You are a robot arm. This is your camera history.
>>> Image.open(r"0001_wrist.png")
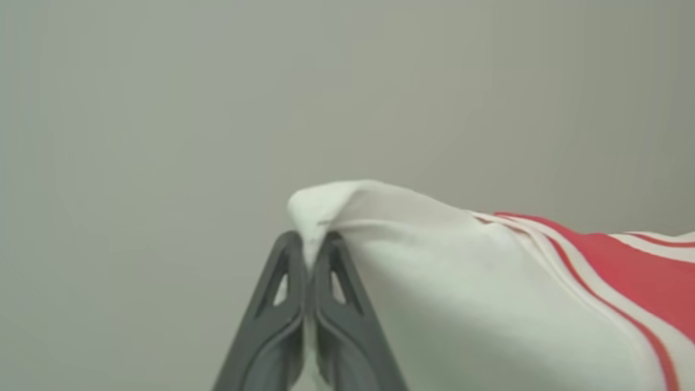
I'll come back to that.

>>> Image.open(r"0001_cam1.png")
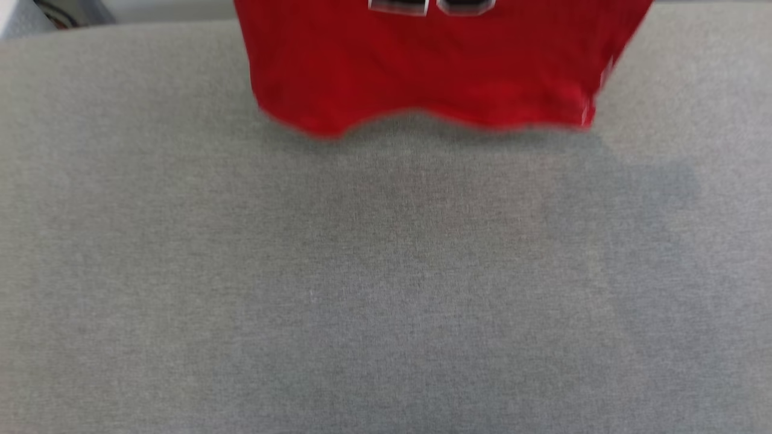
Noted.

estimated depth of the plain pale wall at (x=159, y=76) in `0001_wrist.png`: 33.9 cm
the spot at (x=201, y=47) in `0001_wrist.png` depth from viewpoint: 34.5 cm
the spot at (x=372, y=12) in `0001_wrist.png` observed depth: 38.0 cm
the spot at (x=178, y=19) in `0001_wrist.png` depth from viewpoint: 33.7 cm
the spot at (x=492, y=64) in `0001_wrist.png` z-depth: 42.0 cm
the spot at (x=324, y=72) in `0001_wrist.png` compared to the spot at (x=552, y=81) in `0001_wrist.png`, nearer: the spot at (x=324, y=72) in `0001_wrist.png`
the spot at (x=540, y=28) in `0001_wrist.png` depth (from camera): 42.5 cm
